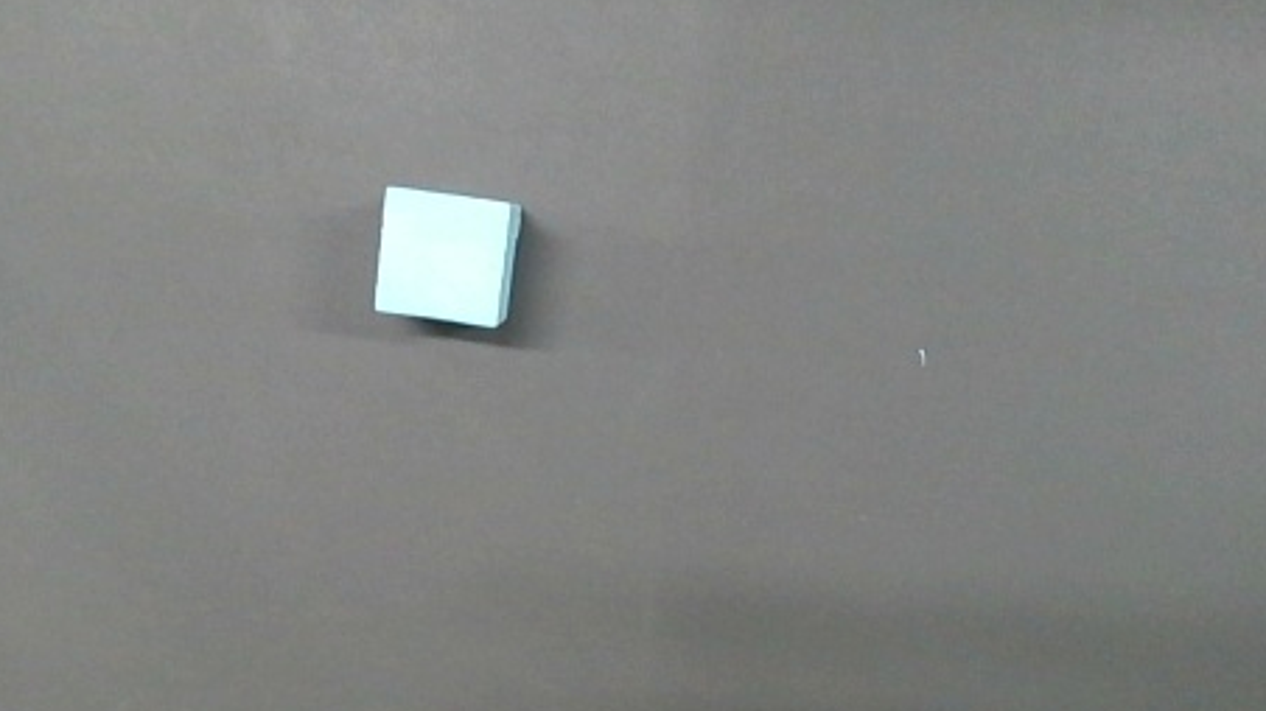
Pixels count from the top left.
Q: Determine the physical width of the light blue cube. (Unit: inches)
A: 2.5 in
